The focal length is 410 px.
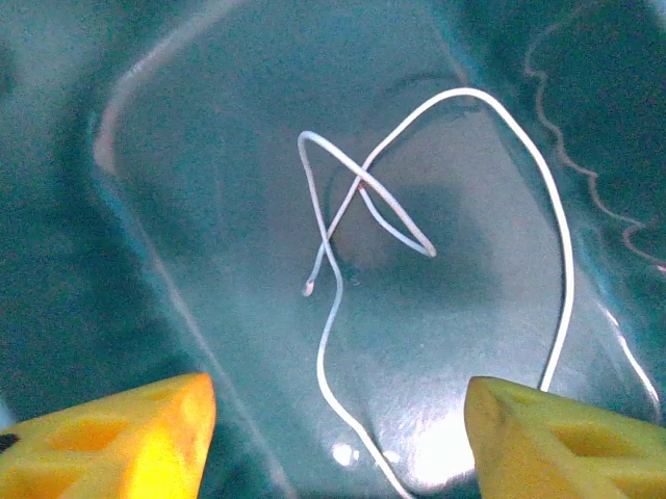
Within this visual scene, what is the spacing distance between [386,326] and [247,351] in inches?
2.04

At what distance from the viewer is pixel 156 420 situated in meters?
0.069

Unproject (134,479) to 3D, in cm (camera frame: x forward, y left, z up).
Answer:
(6.1, 3.0, -3.5)

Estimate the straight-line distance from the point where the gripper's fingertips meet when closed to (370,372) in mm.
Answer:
49

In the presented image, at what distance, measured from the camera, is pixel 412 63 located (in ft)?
0.419

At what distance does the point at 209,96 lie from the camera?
14.3 centimetres

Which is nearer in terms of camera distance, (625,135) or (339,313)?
(625,135)

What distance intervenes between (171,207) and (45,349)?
0.201 ft

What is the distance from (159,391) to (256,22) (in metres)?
0.120

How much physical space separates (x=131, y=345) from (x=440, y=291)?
106mm

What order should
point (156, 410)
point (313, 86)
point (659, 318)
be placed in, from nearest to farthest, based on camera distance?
point (156, 410)
point (659, 318)
point (313, 86)

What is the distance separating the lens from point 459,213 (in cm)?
12.9

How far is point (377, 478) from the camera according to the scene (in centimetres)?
14.3

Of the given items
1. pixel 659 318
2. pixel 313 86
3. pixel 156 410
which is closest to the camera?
pixel 156 410

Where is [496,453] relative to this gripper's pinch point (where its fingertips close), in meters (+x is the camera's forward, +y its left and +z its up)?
(-0.015, -0.030, -0.005)

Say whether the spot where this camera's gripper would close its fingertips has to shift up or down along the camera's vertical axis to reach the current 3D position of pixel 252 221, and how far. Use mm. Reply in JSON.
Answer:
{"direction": "up", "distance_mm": 44}

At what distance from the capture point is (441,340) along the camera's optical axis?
135mm

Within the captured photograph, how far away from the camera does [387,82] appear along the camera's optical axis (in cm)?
13.0

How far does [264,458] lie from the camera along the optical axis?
0.150m

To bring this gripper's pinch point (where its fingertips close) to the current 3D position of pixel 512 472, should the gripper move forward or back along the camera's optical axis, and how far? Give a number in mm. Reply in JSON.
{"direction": "back", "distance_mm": 22}

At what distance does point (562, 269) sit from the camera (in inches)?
4.91

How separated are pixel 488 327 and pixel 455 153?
0.188ft

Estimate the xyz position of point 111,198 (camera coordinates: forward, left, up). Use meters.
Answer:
(0.152, 0.084, 0.019)

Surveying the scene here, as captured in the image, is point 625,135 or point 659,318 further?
point 659,318

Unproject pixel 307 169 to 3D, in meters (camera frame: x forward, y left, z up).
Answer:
(0.138, 0.009, 0.027)

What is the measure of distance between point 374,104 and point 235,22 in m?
0.056

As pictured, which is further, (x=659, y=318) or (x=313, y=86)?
(x=313, y=86)
